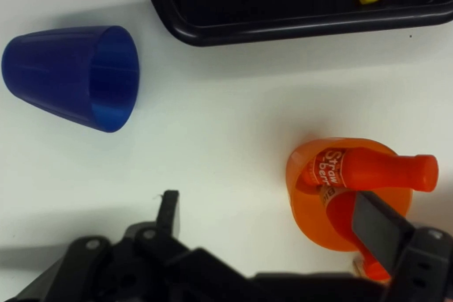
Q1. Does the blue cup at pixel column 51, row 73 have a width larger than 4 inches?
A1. no

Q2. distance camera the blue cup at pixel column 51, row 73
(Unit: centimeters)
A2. about 21.6 centimeters

